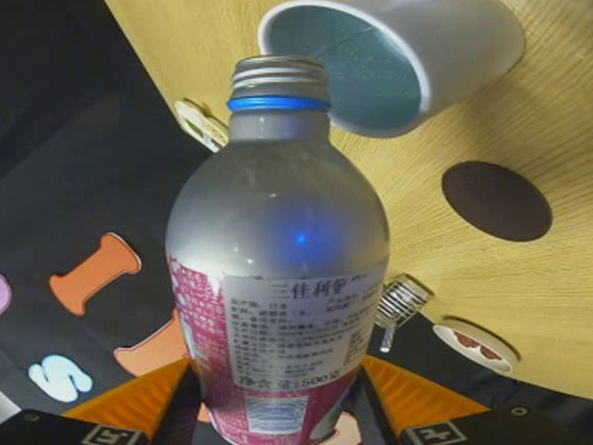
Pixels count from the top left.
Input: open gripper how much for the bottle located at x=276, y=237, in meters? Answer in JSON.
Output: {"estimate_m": 0.059}
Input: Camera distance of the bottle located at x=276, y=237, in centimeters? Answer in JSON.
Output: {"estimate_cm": 7.7}
